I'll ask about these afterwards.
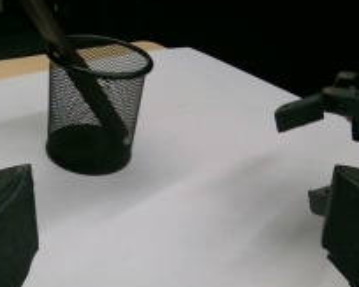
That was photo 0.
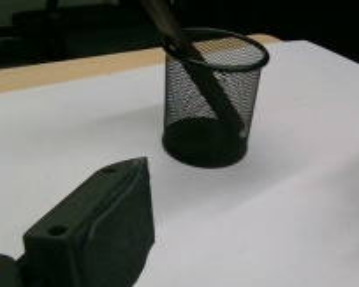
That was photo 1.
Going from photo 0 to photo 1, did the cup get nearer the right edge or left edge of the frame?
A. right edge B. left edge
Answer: A. right edge
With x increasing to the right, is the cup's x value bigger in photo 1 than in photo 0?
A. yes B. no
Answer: A. yes
